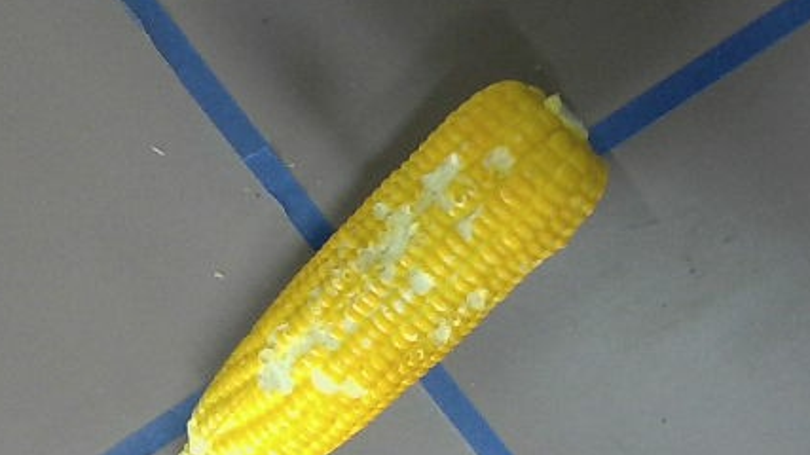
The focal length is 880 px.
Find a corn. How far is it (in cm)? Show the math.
Position in the image: (505, 181)
Edge pixels: (313, 259), (424, 370)
Span in the image = √((424 − 313)² + (370 − 259)²) = 157 px
Real span ≈ 4.6 cm
Distance = focal length × real span ÷ span in the image = 880 × 4.6 ÷ 157 = 25.8 cm
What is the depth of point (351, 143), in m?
0.280
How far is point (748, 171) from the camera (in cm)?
28.8
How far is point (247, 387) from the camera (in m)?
0.258
